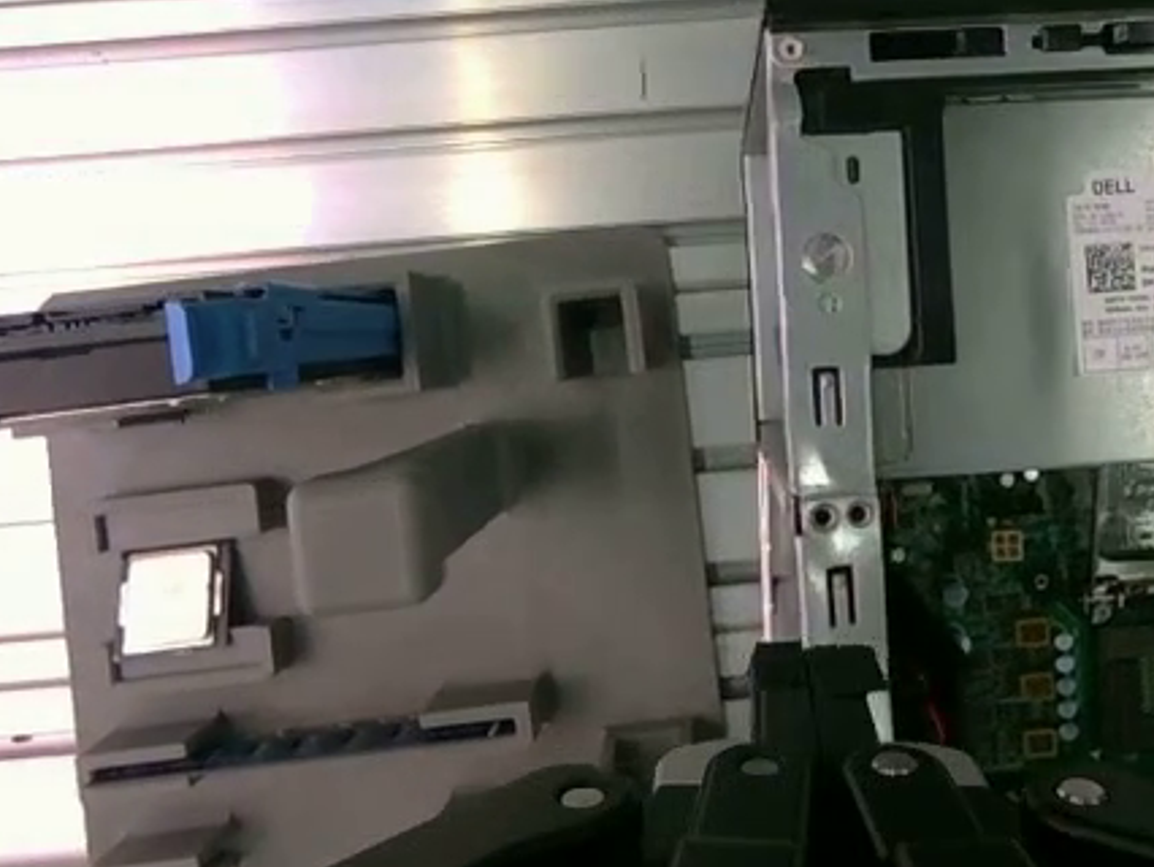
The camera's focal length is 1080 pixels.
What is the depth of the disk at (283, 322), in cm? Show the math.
Actual span ~ 2.4 cm
Edge pixels: (283, 285), (283, 388)
Apparent span = 388 - 285 = 103 px
Distance from the camera = focal length * actual span / apparent span = 1080 * 2.4 / 103 = 25.2 cm
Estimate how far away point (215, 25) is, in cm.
38.1
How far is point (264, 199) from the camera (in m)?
0.378
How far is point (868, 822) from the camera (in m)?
0.102
